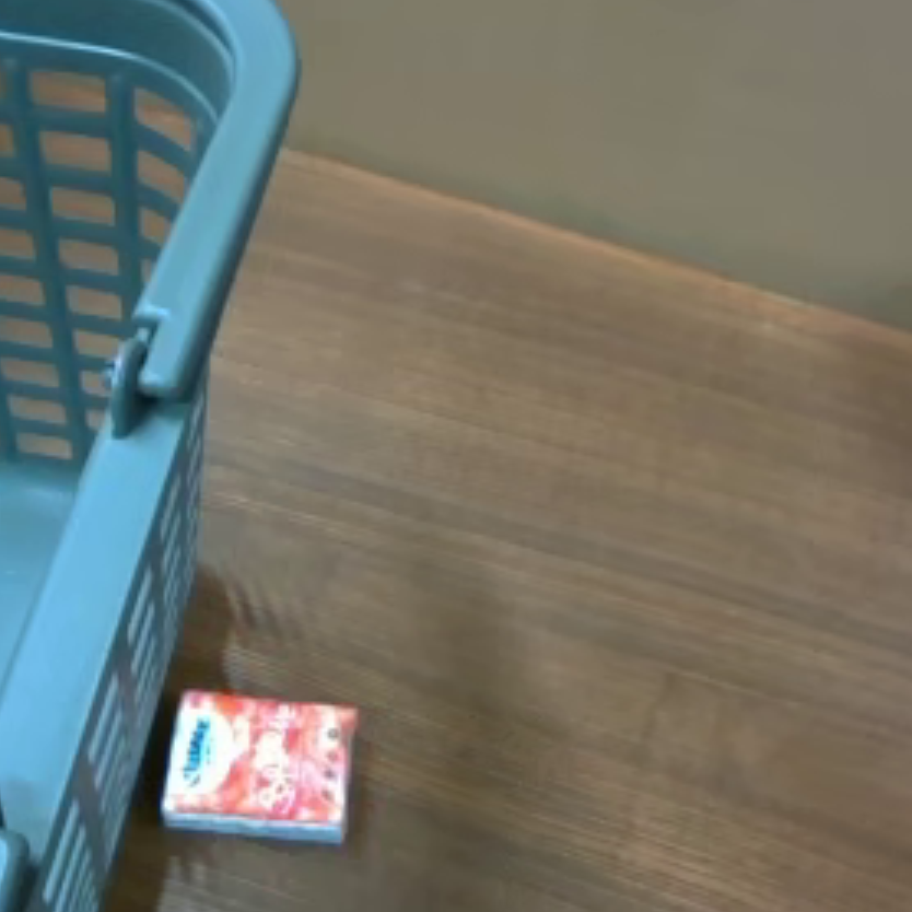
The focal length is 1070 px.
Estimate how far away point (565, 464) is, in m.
0.568
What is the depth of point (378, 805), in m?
0.451
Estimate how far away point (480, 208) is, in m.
0.690
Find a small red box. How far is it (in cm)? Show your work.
Position in the image: (257, 752)
Endpoints: (173, 758), (346, 775)
Apparent span = √((346 − 173)² + (775 − 758)²) = 174 px
True span ≈ 7.0 cm
Distance from the camera = focal length × true span / apparent span = 1070 × 7.0 / 174 = 43.0 cm
